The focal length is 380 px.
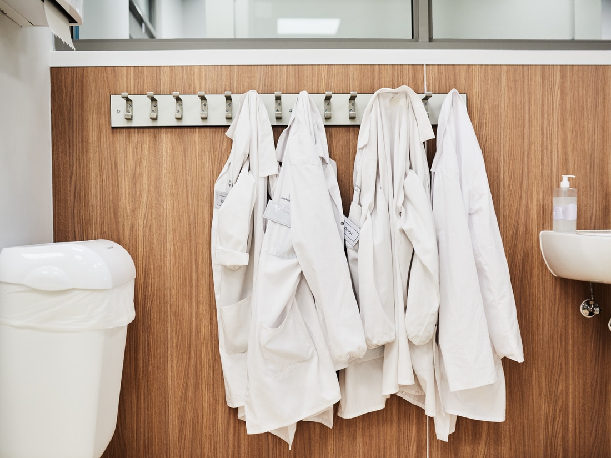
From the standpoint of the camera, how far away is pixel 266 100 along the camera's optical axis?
1.30 m

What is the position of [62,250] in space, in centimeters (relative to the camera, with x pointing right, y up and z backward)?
(-60, -5, -96)

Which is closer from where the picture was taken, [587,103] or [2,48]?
[2,48]

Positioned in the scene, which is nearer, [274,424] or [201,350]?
[274,424]

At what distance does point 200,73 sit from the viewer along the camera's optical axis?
1317 mm

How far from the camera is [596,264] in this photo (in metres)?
1.12

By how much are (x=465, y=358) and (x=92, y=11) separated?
5.69 feet

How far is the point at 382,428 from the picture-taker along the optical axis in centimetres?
135

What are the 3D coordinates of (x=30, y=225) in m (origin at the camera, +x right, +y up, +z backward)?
(-0.84, 0.01, -1.18)

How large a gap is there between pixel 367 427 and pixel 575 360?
0.79 meters

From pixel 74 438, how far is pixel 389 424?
967 millimetres

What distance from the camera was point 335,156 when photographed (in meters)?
1.34

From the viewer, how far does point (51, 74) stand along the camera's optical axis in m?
1.31

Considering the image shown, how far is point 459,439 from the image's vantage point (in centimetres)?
136

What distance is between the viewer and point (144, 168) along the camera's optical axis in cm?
132

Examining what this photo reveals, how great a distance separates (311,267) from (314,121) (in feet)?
1.56

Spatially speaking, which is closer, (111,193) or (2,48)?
(2,48)

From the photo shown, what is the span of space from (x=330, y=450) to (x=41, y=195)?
4.25ft

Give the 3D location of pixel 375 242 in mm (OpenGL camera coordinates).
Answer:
(209, -40, -1141)

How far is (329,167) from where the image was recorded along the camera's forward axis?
1219mm

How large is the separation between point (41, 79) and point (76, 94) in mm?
101
